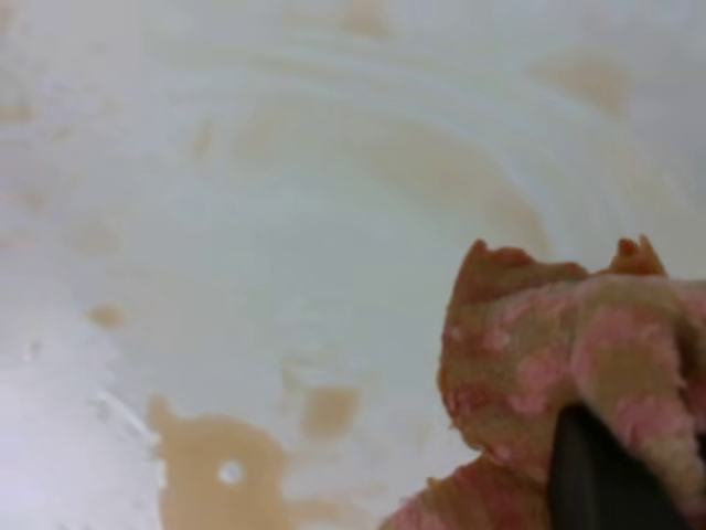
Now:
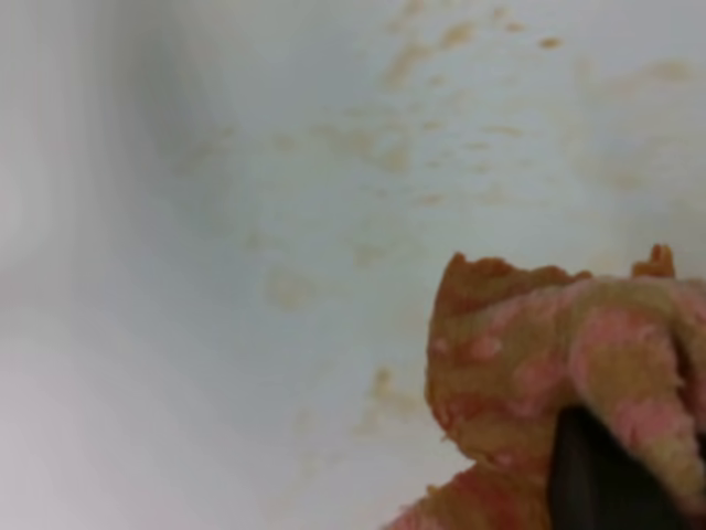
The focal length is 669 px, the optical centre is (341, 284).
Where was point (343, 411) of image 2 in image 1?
[55, 334]
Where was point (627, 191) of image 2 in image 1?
[208, 68]
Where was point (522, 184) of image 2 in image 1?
[126, 95]
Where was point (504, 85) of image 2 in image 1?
[84, 16]
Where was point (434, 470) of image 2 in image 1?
[136, 354]
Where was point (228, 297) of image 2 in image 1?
out of view
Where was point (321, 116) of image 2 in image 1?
out of view
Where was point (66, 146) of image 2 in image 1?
out of view
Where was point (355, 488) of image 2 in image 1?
[84, 390]
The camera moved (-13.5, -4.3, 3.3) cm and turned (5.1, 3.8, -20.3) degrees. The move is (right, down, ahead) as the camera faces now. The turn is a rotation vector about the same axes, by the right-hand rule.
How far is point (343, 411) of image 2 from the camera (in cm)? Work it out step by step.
Same point in image 1: (55, 334)
Lens distortion: small
Without the rotation = (55, 334) rotated by (-5.1, -3.8, 20.3) degrees = (-10, 281)
Shift in x = -10 − 343 = -353 px
Pixels from centre = -10 − 341 = -351 px
Depth = (focal length × move right − pixels from centre × move ahead) ÷ shift = (669 × (-13.5) − (-351) × 3.3) ÷ (-353) = (-9031.5 − (-1158.3)) ÷ (-353) = -7873.2 ÷ (-353) = 22.3 cm
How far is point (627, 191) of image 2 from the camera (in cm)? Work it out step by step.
Same point in image 1: (208, 68)
Lens distortion: small
Without the rotation = (208, 68) rotated by (-5.1, -3.8, 20.3) degrees = (239, 89)
Shift in x = 239 − 627 = -388 px
Pixels from centre = 239 − 341 = -102 px
Depth = (focal length × move right − pixels from centre × move ahead) ÷ shift = (669 × (-13.5) − (-102) × 3.3) ÷ (-388) = (-9031.5 − (-336.6)) ÷ (-388) = -8694.9 ÷ (-388) = 22.4 cm
